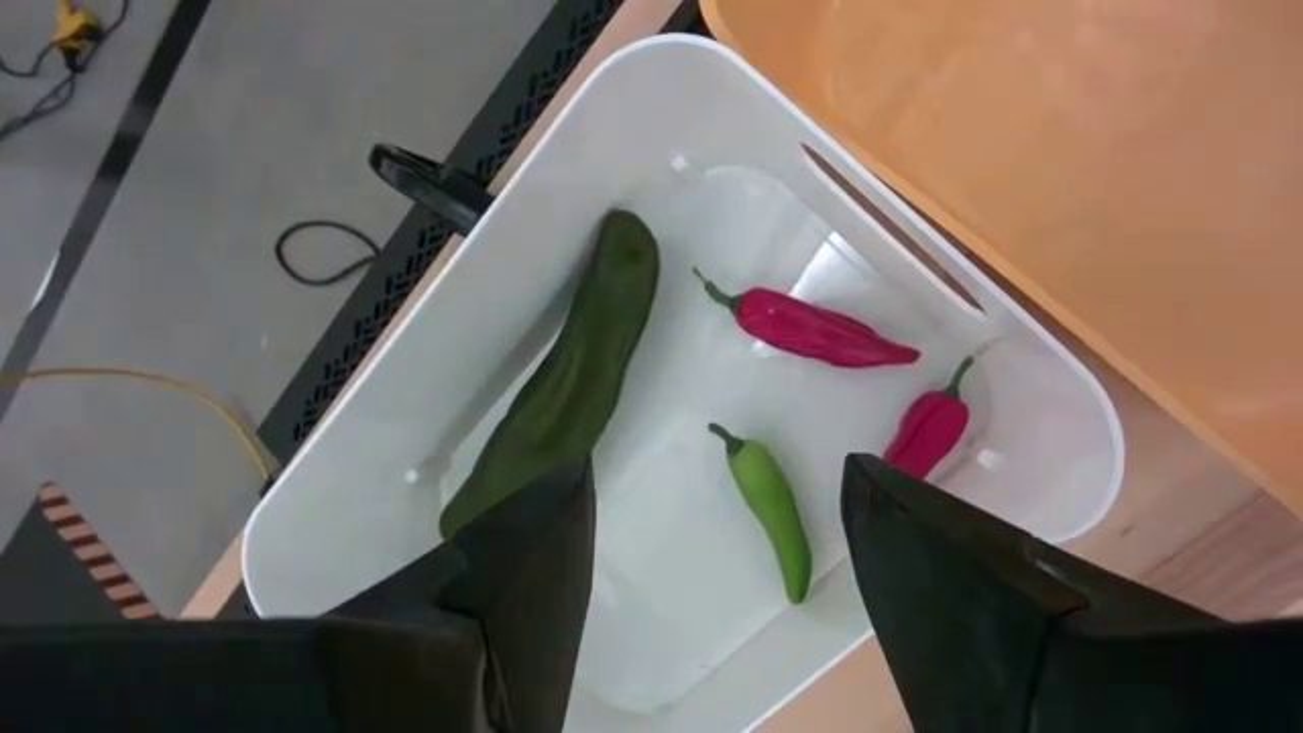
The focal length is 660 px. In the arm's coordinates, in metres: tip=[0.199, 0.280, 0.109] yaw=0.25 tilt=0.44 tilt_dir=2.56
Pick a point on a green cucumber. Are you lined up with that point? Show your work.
Green cucumber: pixel (571, 377)
Going straight down, the gripper lands at: (794, 423)
Error right in the image ≈ -0.064 m
Error up in the image ≈ 0.015 m
Image right, in the arm's axes = (cos(yaw), sin(yaw)) = (cos(0.25), sin(0.25)) = (0.969, 0.247)
Image up, in the arm's axes = (-sin(yaw), cos(yaw)) = (-0.247, 0.969)
Move = error right × image right + error up × image up = -0.064 × (0.969, 0.247) + 0.015 × (-0.247, 0.969) = (-0.066, -0.001) m
Goal = tip + move = (0.199, 0.280) + (-0.066, -0.001) = (0.133, 0.279) m
Length of the move = √((-0.066)² + (-0.001)²) = 0.066 m
Lined up (within 0.02 m)? 0.066 ≥ 0.02, so no
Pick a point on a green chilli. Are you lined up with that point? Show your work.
Green chilli: pixel (772, 508)
Going straight down, the gripper lands at: (794, 423)
Error right in the image ≈ -0.007 m
Error up in the image ≈ -0.026 m
Image right, in the arm's axes = (cos(yaw), sin(yaw)) = (cos(0.25), sin(0.25)) = (0.969, 0.247)
Image up, in the arm's axes = (-sin(yaw), cos(yaw)) = (-0.247, 0.969)
Move = error right × image right + error up × image up = -0.007 × (0.969, 0.247) + (-0.026) × (-0.247, 0.969) = (0.000, -0.027) m
Goal = tip + move = (0.199, 0.280) + (0.000, -0.027) = (0.199, 0.253) m
Length of the move = √(0.000² + (-0.027)²) = 0.027 m
Lined up (within 0.02 m)? 0.027 ≥ 0.02, so no
